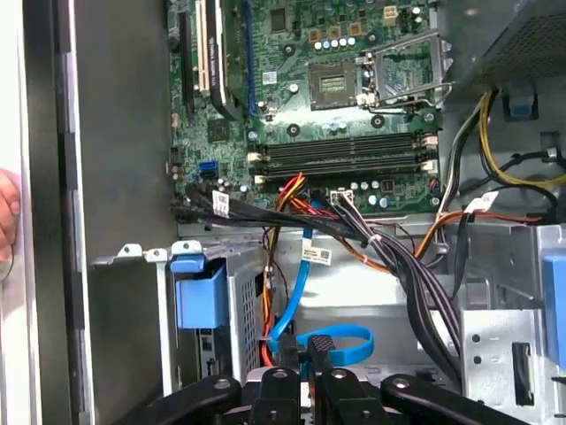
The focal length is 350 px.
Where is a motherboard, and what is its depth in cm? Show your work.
Pixel: (325, 90)
Edge pixels: (172, 107), (437, 107)
Size in the image = 437 - 172 = 265 px
Actual size ~ 24.5 cm
Depth = focal length * actual size / size in the image = 350 * 24.5 / 265 = 32.4 cm
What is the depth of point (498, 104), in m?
0.298
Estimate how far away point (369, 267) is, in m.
0.324
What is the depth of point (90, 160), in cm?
21.4
